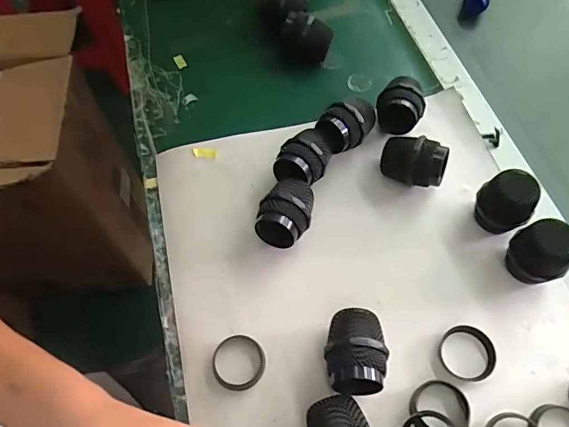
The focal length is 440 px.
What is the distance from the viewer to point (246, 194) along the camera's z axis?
443 mm

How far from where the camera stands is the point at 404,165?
0.419 metres

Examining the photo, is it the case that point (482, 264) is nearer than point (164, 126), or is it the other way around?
point (482, 264)

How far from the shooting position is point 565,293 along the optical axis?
0.390 meters

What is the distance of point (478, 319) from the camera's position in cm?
38.3

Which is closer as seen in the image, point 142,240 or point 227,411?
point 227,411

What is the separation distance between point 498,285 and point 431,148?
0.451 ft

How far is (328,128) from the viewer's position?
44.0 centimetres

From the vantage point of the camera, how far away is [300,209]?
393mm

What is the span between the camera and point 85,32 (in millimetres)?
1044

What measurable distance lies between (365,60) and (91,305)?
109.0cm

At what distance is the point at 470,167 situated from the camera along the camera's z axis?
0.454 m

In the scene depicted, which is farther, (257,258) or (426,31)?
(426,31)

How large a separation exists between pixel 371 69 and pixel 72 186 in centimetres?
57.0

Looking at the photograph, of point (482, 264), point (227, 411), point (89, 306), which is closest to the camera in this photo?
point (227, 411)

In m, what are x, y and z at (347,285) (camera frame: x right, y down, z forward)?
(0.057, 0.065, 0.398)

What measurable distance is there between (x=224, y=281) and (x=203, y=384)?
8.8 centimetres

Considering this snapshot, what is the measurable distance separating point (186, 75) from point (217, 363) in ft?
1.125

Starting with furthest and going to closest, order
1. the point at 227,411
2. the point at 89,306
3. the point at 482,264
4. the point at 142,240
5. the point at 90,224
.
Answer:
the point at 89,306 → the point at 142,240 → the point at 90,224 → the point at 482,264 → the point at 227,411

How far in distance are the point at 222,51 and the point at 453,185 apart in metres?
0.322

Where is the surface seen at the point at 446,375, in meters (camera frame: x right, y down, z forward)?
(0.132, 0.133, 0.360)

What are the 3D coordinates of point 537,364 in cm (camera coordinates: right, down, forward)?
(21.0, 12.5, 36.5)

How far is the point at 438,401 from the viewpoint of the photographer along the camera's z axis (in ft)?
1.138
